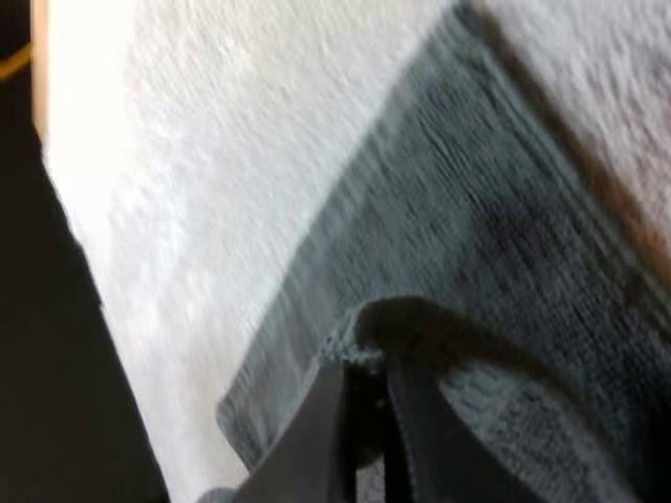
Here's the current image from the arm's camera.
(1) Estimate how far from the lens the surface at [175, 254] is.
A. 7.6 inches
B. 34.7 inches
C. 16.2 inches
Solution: C
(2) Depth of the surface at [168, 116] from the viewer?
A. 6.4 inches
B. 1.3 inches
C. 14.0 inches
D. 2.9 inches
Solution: C
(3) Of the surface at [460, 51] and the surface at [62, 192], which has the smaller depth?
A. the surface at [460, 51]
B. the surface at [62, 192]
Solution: A
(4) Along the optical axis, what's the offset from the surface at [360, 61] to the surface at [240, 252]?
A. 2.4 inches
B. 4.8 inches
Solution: B
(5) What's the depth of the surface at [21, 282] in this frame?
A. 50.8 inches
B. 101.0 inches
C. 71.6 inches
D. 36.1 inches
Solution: D
